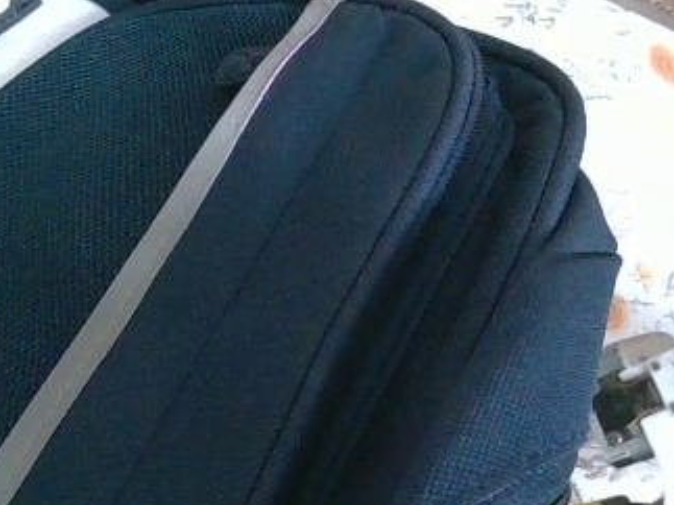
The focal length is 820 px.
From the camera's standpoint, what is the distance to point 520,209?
0.461 feet

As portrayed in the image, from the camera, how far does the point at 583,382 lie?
0.119 metres

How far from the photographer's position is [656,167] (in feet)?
1.914

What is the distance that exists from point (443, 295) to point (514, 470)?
39mm

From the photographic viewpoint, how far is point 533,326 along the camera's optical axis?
121 mm

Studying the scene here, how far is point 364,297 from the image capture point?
5.46 inches

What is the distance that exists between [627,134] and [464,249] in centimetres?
48.4

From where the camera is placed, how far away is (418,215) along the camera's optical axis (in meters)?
0.146

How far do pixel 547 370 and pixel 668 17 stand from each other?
25.85 inches

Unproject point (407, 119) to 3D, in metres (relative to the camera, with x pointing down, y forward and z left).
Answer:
(-0.025, 0.157, -0.013)

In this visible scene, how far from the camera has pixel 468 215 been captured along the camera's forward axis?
14.6 centimetres

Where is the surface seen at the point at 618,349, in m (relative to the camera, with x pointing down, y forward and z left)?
(0.032, 0.266, -0.093)

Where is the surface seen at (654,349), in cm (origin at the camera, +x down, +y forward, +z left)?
(3.3, 27.2, -10.8)

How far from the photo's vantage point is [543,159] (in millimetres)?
148

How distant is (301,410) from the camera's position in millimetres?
131
